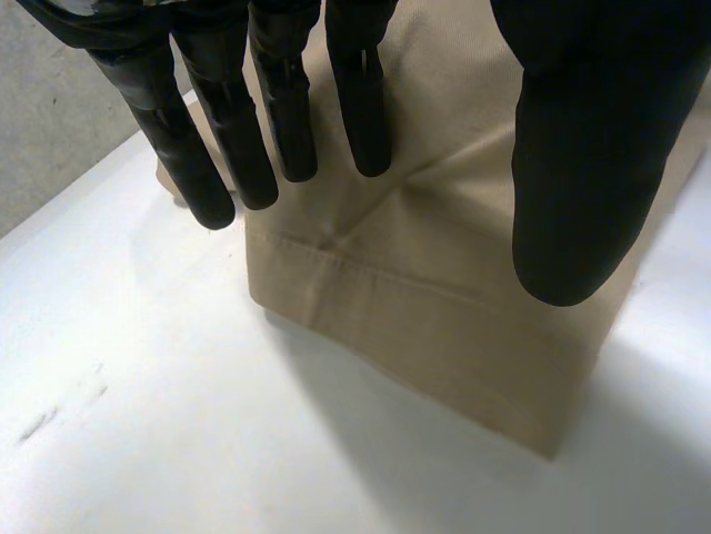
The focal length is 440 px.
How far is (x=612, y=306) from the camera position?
137 millimetres

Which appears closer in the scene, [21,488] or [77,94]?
[21,488]

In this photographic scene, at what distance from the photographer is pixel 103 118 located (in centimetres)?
69.0

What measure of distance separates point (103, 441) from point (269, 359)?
98 mm

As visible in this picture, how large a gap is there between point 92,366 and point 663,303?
0.291 meters

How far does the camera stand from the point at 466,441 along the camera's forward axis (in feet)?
0.436

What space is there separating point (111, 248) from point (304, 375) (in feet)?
0.962

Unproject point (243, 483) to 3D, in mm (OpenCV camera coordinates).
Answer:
(-41, 78, 159)

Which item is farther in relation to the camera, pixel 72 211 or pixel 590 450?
pixel 72 211

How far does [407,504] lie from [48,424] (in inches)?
8.85

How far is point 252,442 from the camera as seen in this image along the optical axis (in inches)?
6.67

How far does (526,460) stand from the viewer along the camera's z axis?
0.402 feet

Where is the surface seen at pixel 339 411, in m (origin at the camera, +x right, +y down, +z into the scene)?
(-0.006, 0.051, 0.160)

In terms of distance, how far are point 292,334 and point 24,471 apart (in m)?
0.167

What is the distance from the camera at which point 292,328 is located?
199 millimetres

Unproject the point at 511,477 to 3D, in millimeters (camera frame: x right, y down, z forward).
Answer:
(43, 58, 121)

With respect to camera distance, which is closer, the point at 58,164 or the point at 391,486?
the point at 391,486

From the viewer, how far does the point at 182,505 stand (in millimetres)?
166

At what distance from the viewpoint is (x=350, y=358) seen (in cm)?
17.2

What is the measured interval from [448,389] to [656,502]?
0.060 metres

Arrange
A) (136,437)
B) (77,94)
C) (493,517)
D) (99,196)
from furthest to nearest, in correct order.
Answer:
(77,94), (99,196), (136,437), (493,517)

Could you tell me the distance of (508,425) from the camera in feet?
0.426

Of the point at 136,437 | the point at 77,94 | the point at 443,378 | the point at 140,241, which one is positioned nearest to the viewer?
the point at 443,378
